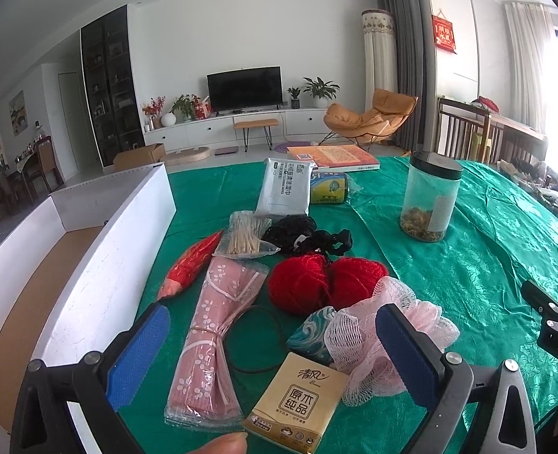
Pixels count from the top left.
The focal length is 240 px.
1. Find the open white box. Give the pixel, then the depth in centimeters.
(70, 264), 31.0 cm
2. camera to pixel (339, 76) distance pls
250.4 cm or so.
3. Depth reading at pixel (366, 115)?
Somewhere near 213.1 cm.
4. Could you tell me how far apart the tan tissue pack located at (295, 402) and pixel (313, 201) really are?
That's roughly 32.6 cm.
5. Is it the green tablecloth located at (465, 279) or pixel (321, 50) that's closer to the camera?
The closer one is the green tablecloth located at (465, 279).
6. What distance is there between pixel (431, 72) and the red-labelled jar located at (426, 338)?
This photo doesn't show any red-labelled jar.
